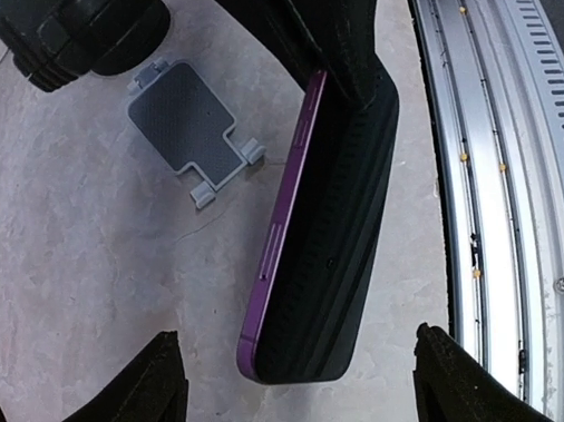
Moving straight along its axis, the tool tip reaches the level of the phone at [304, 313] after 2.5 cm.
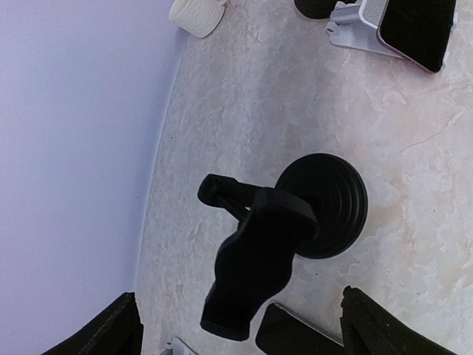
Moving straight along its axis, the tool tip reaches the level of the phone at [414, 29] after 15.0 cm.
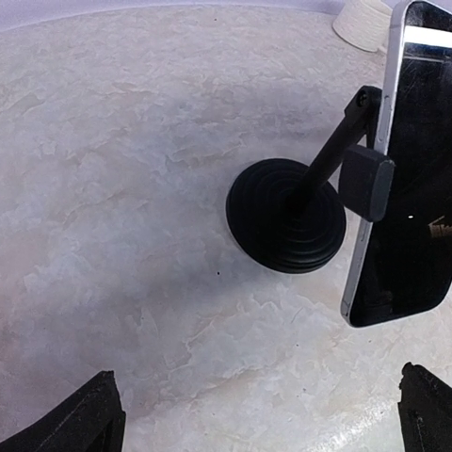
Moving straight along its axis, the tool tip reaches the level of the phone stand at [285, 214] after 20.3 cm.
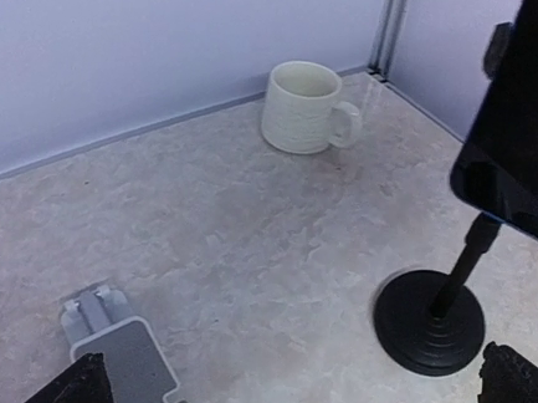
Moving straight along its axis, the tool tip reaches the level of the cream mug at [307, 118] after 43.1 cm.
